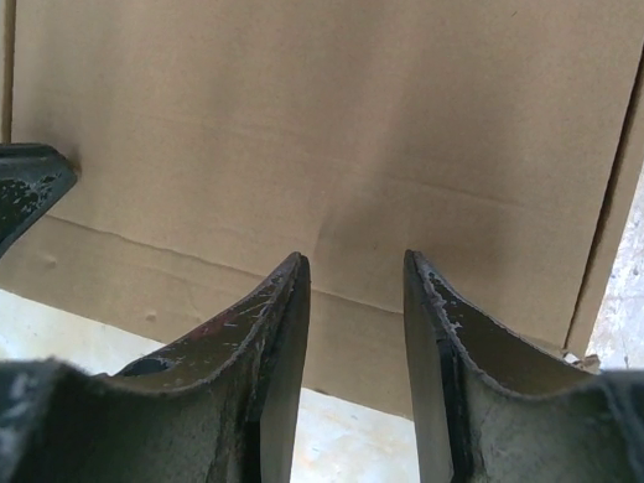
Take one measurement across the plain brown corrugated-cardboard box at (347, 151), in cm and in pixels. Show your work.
Physical size: about 17.5 cm
Edges: (62, 151), (643, 151)
Apparent size = 643 - 62 = 581 px
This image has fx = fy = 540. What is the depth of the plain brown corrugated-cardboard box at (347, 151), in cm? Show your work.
Depth = focal length * physical size / apparent size = 540 * 17.5 / 581 = 16.3 cm
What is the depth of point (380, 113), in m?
0.147
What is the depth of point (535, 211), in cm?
14.1
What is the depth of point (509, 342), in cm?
8.6
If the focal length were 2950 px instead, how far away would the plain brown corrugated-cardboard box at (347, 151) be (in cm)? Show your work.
Depth = focal length * physical size / apparent size = 2950 * 17.5 / 581 = 88.9 cm
